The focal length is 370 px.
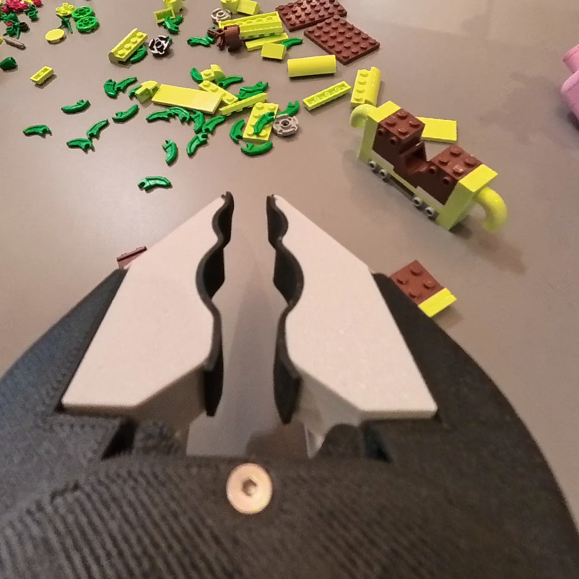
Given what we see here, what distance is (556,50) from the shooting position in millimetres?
245

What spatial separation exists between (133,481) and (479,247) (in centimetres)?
18.4

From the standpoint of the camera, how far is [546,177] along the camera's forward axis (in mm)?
206

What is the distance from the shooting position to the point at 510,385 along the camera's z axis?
16.8cm

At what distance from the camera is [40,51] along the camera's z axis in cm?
25.6

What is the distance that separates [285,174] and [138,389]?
6.56 inches

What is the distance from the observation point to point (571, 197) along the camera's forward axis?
20.1 centimetres

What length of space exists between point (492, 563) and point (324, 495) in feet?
0.07

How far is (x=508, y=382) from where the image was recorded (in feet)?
0.55

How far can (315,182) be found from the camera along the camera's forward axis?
206mm

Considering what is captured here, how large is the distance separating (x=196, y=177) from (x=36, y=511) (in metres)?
0.19

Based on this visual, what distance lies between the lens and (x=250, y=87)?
0.23 metres

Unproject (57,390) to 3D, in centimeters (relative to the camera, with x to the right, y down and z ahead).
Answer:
(-4.2, 1.7, 6.6)

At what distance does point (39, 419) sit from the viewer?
0.06 metres

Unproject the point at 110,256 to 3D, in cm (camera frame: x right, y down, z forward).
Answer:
(-9.7, -1.9, 18.9)

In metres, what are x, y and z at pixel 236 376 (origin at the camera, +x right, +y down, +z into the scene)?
(-0.025, 0.035, 0.167)
